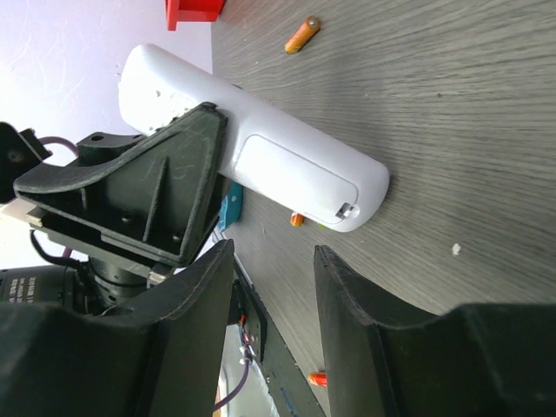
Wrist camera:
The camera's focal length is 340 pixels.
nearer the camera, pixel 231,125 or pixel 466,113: Pixel 466,113.
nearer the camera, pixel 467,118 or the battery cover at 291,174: Pixel 467,118.
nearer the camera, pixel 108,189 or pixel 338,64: Pixel 108,189.
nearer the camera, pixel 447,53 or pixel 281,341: Pixel 447,53.
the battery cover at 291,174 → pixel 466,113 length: 7.6 centimetres.
